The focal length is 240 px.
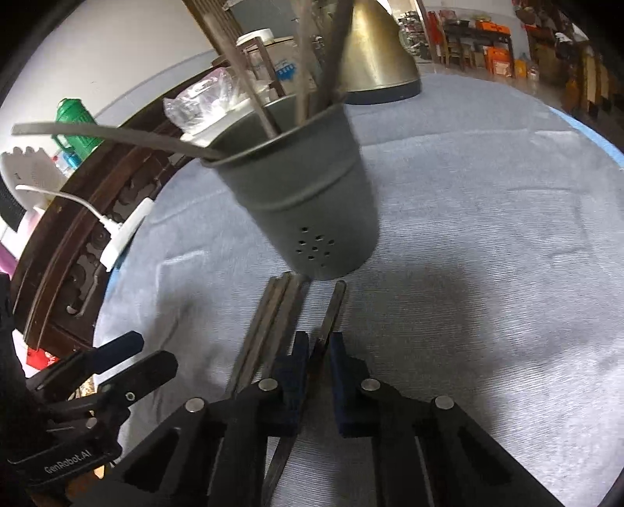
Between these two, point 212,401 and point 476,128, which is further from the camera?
point 476,128

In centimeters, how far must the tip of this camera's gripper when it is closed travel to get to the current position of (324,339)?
0.6

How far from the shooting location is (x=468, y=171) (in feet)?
0.548

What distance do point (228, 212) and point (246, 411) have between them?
0.794 ft

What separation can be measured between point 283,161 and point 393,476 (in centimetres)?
11.0

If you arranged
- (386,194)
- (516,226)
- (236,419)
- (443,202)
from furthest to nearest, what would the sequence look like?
(386,194) > (443,202) > (516,226) > (236,419)

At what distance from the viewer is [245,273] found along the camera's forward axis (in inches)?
7.66

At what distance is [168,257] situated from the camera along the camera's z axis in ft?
0.871

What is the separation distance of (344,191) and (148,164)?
54.7 cm

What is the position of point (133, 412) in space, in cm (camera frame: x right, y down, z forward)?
(-17.9, 13.4, 15.9)

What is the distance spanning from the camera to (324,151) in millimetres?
92

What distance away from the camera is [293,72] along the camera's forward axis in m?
1.503

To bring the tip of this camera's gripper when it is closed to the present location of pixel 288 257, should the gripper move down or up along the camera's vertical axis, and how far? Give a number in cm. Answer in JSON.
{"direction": "up", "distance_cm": 4.8}

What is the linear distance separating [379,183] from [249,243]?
0.128 meters

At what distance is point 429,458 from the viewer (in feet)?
0.167

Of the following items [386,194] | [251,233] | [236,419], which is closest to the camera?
[236,419]

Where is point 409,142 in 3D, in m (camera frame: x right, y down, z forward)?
(0.103, -0.145, 0.217)

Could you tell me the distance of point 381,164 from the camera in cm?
21.0

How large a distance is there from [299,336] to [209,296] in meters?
0.117

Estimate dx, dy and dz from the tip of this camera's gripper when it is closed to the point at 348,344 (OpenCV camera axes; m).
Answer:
(0.018, 0.002, 0.003)

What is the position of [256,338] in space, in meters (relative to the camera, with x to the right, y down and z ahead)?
(-0.036, 0.038, 0.142)

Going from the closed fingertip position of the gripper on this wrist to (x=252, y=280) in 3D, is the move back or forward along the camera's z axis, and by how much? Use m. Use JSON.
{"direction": "forward", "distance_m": 0.057}

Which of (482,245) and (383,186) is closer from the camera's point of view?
(482,245)

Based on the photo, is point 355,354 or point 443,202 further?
point 443,202

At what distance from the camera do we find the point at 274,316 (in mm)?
146

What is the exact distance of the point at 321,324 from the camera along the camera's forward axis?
14.4cm

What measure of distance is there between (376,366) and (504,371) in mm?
73
